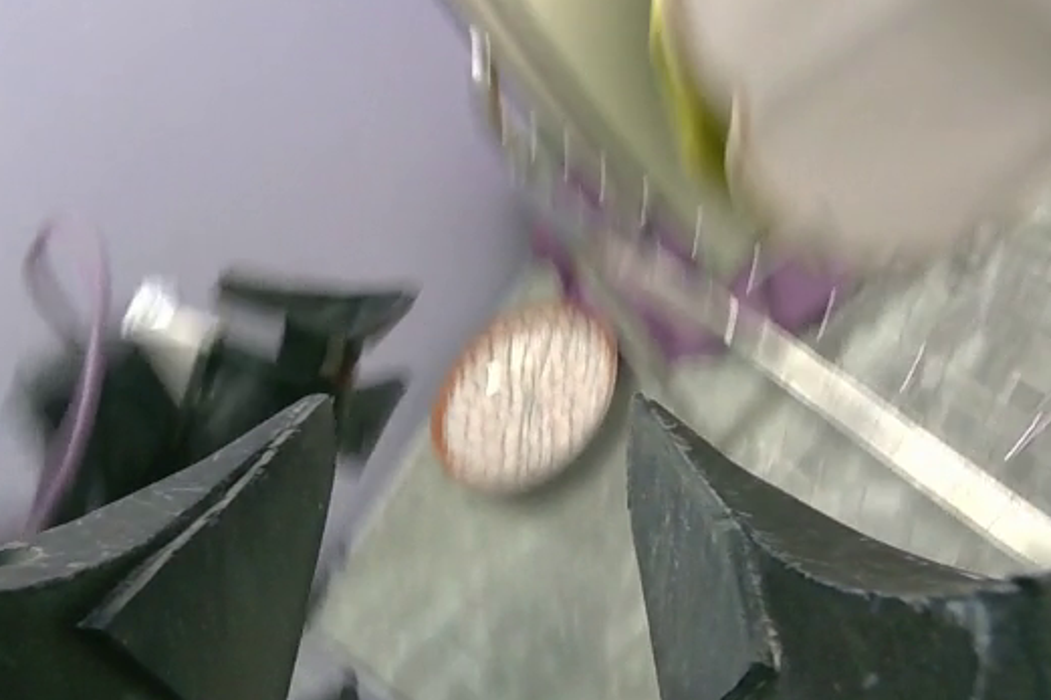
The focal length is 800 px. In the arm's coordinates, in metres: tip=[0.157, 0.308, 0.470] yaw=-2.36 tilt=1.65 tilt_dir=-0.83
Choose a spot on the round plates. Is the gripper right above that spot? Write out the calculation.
Round plates: pixel (894, 23)
Spot straight below the gripper: below the image
Gap right in the image: about 0.108 m
Gap up in the image: about 0.131 m
Image right, in the arm's axes = (cos(yaw), sin(yaw)) = (cos(-2.36), sin(-2.36)) = (-0.710, -0.704)
Image up, in the arm's axes = (-sin(yaw), cos(yaw)) = (0.704, -0.710)
Move = gap right * image right + gap up * image up = 0.108 * (-0.710, -0.704) + 0.131 * (0.704, -0.710) = (0.016, -0.169) m
Target = tip + move = (0.157, 0.308) + (0.016, -0.169) = (0.173, 0.139) m
Length of the move = sqrt(0.016^2 + (-0.169)^2) = 0.170 m
Lined up (within 0.02 m)? 0.170 >= 0.02, so no
